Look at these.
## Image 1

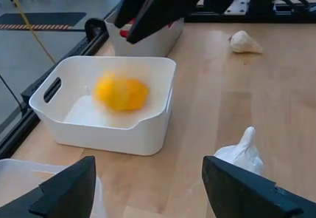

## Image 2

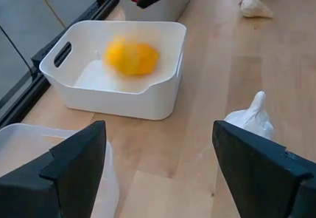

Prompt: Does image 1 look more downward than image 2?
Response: no

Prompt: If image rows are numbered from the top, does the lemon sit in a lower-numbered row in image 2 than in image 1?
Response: yes

